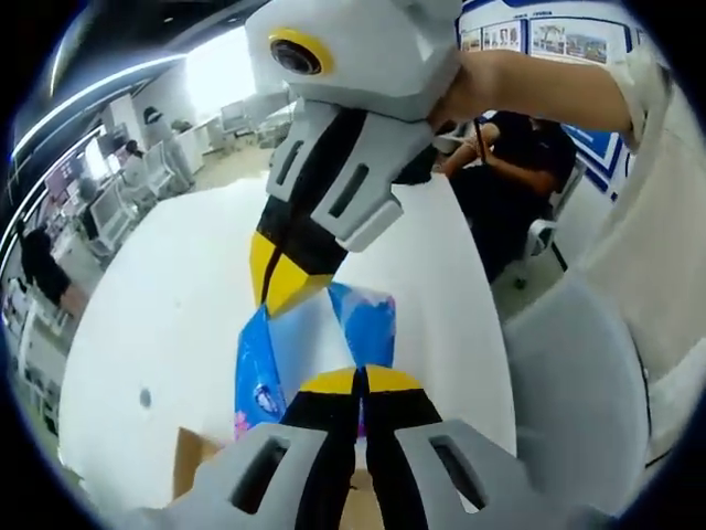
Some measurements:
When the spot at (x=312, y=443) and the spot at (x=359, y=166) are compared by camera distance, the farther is the spot at (x=359, y=166).
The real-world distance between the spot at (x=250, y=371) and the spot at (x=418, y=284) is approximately 12.2 inches.
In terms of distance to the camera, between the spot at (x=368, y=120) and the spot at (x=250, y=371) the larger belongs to the spot at (x=250, y=371).
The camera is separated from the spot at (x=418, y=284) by 14.9 inches.
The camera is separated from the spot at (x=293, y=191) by 4.5 inches.
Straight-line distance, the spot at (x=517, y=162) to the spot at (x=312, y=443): 44.3 inches.
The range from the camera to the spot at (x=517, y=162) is 30.9 inches.
